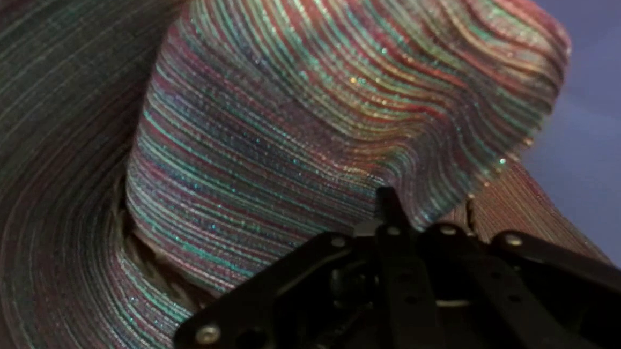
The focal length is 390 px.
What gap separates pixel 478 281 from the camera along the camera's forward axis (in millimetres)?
93

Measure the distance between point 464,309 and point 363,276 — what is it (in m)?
0.036

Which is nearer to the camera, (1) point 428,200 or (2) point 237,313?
(2) point 237,313

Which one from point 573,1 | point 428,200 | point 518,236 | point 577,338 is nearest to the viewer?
point 577,338

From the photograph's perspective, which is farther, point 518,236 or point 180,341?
point 518,236

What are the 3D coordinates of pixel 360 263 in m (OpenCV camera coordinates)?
(0.015, 0.027, 0.121)

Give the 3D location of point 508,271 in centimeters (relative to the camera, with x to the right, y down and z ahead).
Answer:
(4.9, 2.4, 9.6)

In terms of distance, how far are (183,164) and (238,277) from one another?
2.34 inches

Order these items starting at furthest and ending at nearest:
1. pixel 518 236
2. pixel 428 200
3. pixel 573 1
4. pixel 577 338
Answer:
pixel 573 1, pixel 428 200, pixel 518 236, pixel 577 338

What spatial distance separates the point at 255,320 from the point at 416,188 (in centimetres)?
10.8

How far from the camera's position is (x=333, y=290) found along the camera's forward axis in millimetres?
121

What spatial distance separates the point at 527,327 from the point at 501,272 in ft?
0.073

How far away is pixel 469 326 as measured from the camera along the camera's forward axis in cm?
8.8

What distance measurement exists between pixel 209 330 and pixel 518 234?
0.093 metres

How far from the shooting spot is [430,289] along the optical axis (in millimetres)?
92

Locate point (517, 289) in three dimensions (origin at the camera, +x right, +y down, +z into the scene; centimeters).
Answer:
(4.8, 2.7, 9.0)

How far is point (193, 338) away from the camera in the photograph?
84 millimetres

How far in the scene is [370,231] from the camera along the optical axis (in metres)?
0.135

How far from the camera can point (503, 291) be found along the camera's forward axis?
8.9 centimetres

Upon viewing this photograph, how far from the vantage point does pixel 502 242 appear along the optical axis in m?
0.117

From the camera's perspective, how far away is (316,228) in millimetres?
183
